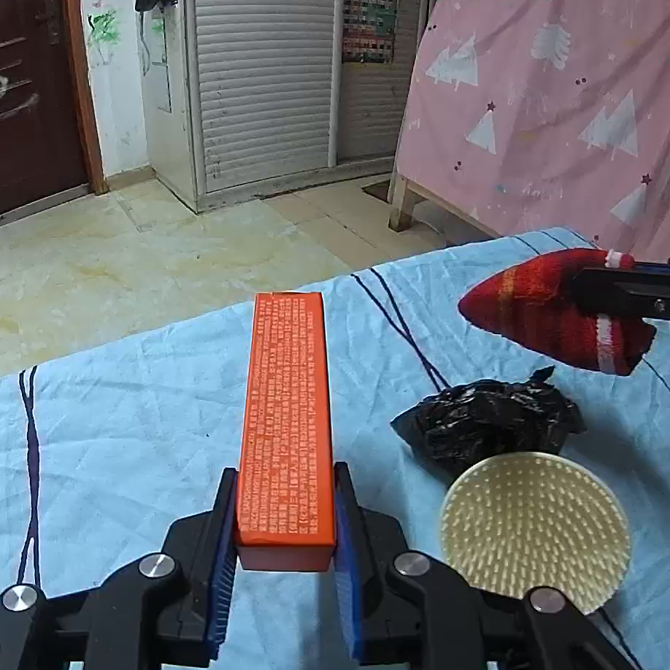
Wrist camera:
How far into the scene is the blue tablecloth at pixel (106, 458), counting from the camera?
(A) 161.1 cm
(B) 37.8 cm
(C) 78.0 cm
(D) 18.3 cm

(D) 18.3 cm

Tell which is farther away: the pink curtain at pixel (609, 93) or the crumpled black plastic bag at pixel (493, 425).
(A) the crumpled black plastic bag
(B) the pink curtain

(B) the pink curtain

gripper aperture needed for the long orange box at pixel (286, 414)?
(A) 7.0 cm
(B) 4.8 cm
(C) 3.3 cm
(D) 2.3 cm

(D) 2.3 cm

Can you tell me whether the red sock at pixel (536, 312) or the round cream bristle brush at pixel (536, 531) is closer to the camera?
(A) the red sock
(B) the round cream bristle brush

(B) the round cream bristle brush

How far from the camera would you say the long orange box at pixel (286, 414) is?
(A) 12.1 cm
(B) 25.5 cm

(A) 12.1 cm

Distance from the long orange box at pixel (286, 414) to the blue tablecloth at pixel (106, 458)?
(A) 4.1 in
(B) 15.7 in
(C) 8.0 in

(A) 4.1 in

